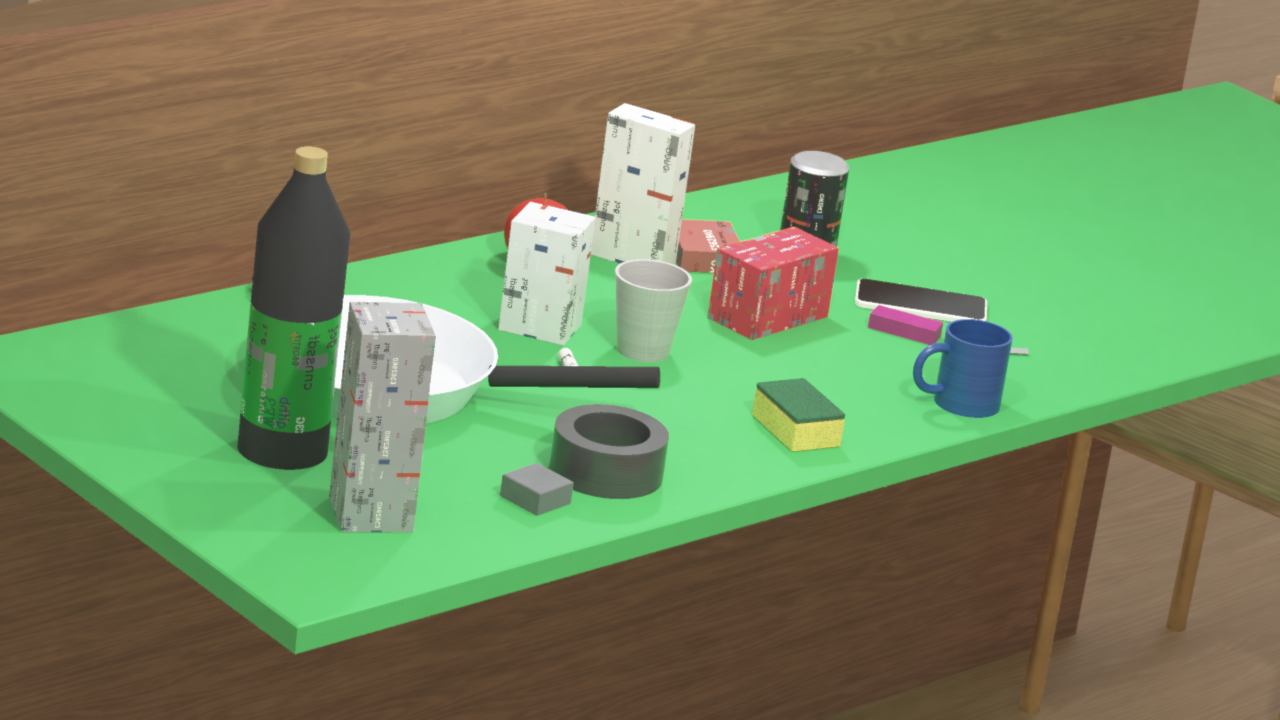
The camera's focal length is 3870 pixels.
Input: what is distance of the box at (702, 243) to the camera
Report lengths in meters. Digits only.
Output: 4.30
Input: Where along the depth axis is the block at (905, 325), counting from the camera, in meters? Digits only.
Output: 4.19
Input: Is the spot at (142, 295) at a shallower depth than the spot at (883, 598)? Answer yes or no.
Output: yes
